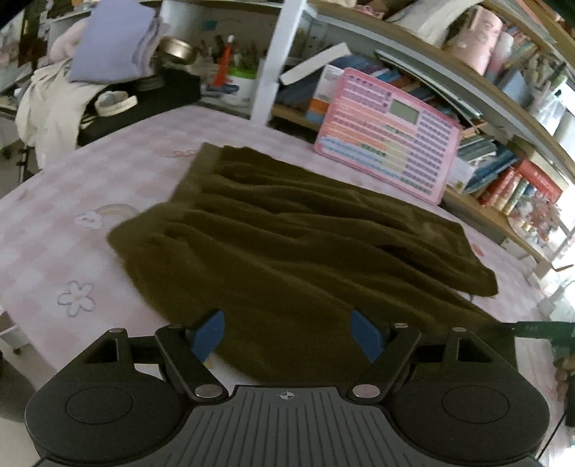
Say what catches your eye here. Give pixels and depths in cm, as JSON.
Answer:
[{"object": "pink checked tablecloth", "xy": [71, 222], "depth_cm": 22.7}, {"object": "pink toy keyboard board", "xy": [387, 133], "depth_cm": 51.3}, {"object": "bookshelf", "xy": [503, 186], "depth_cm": 54.2}, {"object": "dark bag", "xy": [174, 93], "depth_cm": 50.9}]

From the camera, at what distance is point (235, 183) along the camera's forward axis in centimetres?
31.3

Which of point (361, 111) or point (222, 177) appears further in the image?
point (361, 111)

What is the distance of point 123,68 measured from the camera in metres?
0.368

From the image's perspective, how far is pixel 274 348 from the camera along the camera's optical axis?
19.2 cm

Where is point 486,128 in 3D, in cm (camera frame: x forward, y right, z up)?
(51.0, 51.7, 31.4)

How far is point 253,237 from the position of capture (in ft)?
0.835

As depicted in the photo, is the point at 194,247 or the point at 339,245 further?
the point at 339,245

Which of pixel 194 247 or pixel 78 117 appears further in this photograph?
pixel 78 117

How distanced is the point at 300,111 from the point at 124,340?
646 millimetres

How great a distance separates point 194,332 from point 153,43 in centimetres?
59.6

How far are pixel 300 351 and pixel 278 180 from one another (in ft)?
0.726

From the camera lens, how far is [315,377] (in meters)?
0.179

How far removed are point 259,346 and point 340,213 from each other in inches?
7.85

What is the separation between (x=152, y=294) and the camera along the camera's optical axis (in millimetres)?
198

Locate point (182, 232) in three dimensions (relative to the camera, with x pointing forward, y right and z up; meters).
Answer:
(0.229, -0.096, 0.014)

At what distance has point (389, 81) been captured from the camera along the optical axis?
1.669ft

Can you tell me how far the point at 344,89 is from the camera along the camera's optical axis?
0.493m
